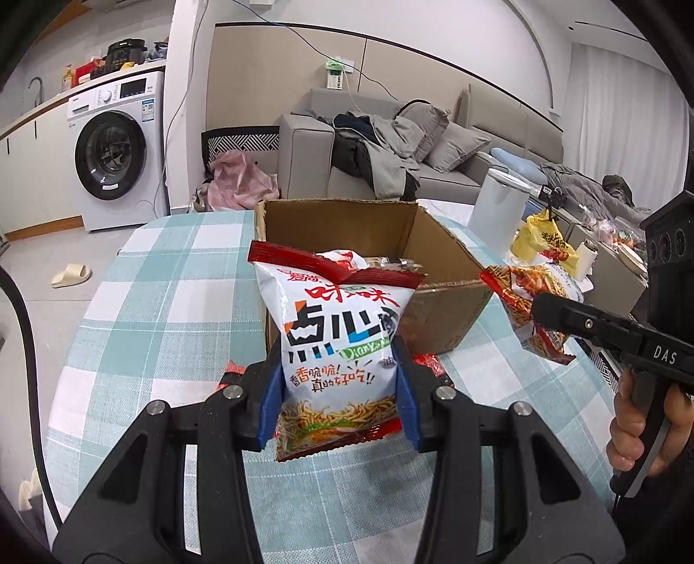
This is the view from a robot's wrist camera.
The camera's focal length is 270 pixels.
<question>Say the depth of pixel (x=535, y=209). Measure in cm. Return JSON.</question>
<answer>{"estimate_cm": 80.5}</answer>
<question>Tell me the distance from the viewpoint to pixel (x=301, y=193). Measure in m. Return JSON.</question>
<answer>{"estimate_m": 1.189}</answer>
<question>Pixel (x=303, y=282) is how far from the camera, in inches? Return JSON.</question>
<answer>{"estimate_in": 4.2}</answer>
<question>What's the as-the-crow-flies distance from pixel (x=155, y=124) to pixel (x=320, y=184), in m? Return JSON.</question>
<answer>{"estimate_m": 0.893}</answer>
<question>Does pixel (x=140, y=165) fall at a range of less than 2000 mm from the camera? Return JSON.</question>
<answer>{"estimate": true}</answer>
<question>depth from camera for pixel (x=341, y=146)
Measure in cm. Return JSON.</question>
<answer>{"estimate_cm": 110.9}</answer>
